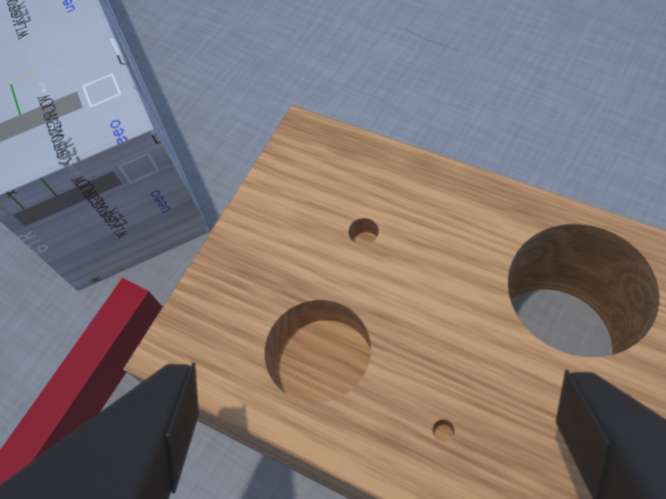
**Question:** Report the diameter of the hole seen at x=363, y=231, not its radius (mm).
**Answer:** 8

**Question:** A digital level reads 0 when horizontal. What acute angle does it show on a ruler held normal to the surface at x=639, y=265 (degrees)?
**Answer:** 0

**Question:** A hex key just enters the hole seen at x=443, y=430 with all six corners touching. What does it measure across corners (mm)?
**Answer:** 5

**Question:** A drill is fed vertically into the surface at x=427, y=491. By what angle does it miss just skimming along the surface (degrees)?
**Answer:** 90

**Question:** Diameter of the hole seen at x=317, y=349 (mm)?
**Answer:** 25

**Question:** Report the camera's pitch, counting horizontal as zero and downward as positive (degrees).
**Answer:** 62

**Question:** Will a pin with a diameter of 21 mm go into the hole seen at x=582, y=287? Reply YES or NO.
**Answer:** YES

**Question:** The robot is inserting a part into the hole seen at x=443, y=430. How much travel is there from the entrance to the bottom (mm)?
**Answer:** 5

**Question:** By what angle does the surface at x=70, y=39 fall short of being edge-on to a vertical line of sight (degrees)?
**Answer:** 90

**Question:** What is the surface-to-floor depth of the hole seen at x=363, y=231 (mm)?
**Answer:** 8

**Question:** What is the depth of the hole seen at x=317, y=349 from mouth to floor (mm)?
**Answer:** 14

